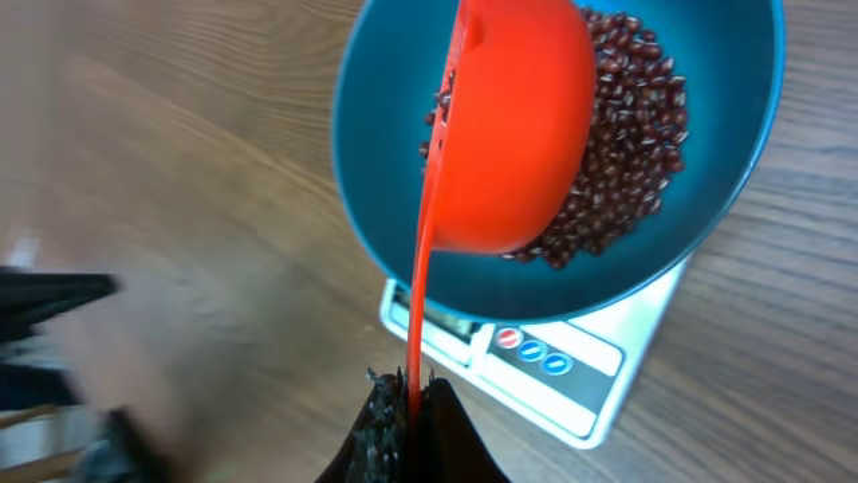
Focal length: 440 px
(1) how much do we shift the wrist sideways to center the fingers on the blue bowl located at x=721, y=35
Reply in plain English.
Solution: 10.2 cm right, approximately.
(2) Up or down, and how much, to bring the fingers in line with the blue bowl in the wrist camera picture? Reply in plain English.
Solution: Nudge it 7.3 cm up.
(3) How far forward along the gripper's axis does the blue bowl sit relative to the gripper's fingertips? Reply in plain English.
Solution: About 9.3 cm.
